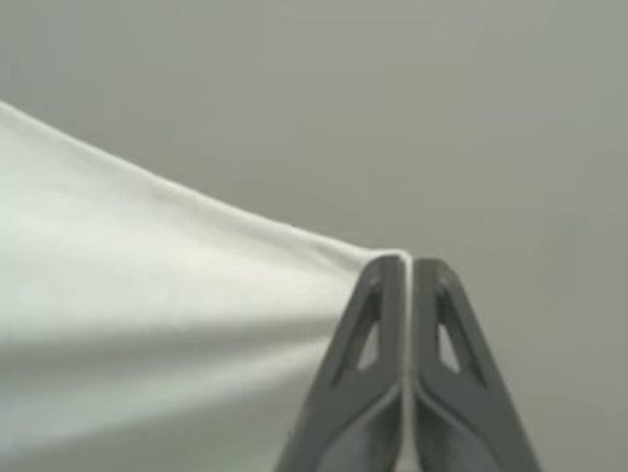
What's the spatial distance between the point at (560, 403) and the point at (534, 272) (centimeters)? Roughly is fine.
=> Around 12 centimeters
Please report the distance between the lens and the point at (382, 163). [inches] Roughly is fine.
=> Around 20 inches
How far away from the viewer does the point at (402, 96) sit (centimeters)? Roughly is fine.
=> Around 49 centimeters
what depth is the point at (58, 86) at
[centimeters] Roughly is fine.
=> Around 57 centimeters
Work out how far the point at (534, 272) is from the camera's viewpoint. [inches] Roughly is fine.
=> Around 20 inches
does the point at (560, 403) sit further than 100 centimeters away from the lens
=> No
